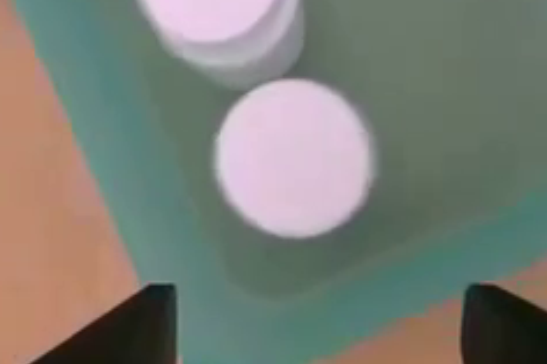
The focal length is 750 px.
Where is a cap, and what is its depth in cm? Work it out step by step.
Position in the image: (295, 144)
Edge pixels: (238, 102), (351, 215)
Apparent span = √((351 - 238)² + (215 - 102)²) = 160 px
True span ≈ 3.6 cm
Depth = focal length × true span / apparent span = 750 × 3.6 / 160 = 16.9 cm
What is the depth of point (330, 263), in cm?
23.7
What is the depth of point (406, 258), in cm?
23.5
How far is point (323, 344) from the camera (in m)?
0.24
